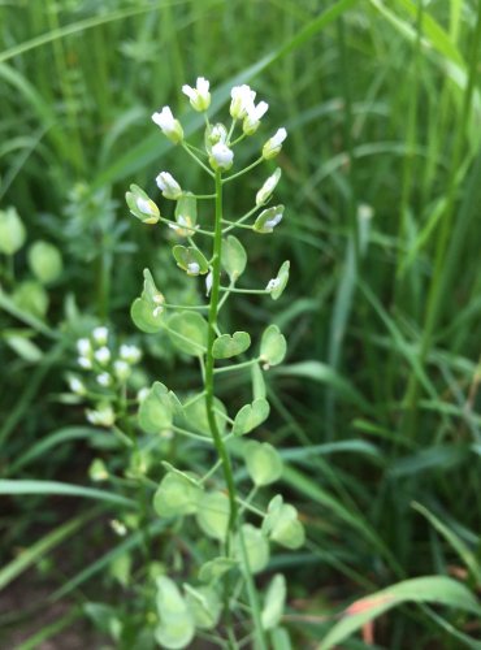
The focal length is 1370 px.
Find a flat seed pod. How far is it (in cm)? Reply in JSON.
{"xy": [156, 410], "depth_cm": 31.7}
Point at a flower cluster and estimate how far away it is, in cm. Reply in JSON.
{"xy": [212, 157], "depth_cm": 27.1}
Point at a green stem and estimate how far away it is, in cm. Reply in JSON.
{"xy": [211, 358], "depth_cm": 29.4}
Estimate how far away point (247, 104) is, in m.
0.280
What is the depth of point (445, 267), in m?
0.400
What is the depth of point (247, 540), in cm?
34.3
